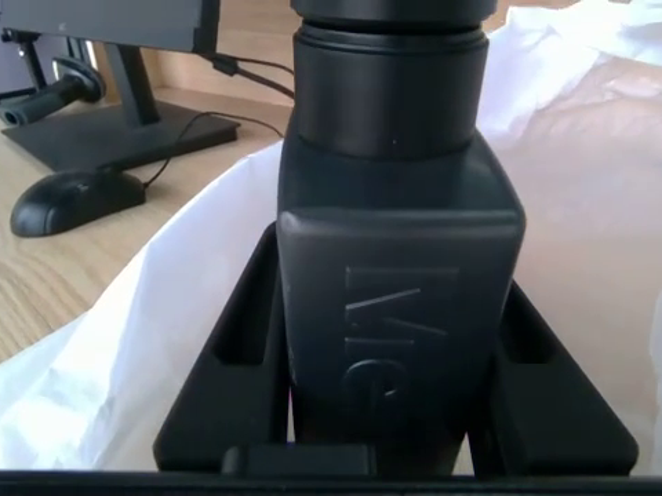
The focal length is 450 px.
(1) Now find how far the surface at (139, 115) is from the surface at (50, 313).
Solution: 31.2 cm.
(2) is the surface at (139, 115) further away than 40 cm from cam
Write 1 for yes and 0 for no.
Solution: 1
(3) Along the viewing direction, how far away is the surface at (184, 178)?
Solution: 41.9 cm.
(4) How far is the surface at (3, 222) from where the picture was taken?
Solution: 35.9 cm.
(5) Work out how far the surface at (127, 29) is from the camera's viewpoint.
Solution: 31.4 cm.
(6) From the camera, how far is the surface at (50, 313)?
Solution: 25.5 cm.
